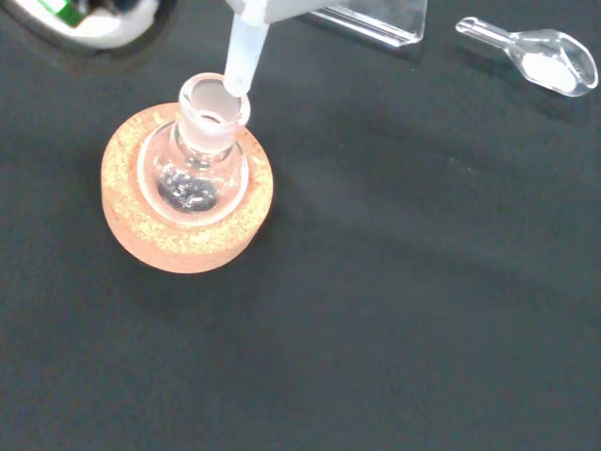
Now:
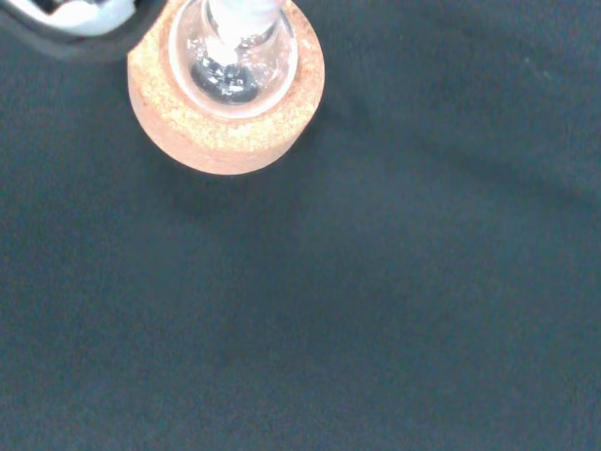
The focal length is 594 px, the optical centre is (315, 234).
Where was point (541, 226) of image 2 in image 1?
[475, 303]
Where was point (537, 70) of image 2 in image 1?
[461, 167]
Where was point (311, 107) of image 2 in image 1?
[262, 213]
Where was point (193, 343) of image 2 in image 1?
[162, 427]
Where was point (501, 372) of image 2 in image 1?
[447, 439]
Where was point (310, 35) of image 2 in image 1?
[259, 153]
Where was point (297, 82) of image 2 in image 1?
[249, 192]
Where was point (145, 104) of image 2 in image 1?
[117, 219]
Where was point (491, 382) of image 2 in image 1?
[437, 448]
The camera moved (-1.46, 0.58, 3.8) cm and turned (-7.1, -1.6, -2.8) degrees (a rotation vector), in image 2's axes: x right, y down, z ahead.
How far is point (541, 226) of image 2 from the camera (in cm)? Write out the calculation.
Match in image 1: (475, 303)
Lens distortion: small
With the camera's turn undone = (475, 303) rotated by (7.1, 1.6, 2.8) degrees = (490, 237)
Parallax in x = 490 - 541 = -51 px
Pixels from centre = 490 - 315 = 175 px
Depth = (focal length * move right - pixels from centre * move ahead) / parallax = (594 * (-1.46) - 175 * 3.8) / (-51) = (-867.24 - 665) / (-51) = -1532.24 / (-51) = 30.0 cm
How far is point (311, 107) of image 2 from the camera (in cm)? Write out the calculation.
Match in image 1: (262, 213)
Lens distortion: small
With the camera's turn undone = (262, 213) rotated by (7.1, 1.6, 2.8) degrees = (281, 137)
Parallax in x = 281 - 311 = -30 px
Pixels from centre = 281 - 315 = -34 px
Depth = (focal length * move right - pixels from centre * move ahead) / parallax = (594 * (-1.46) - (-34) * 3.8) / (-30) = (-867.24 - (-129.2)) / (-30) = -738.04 / (-30) = 24.6 cm
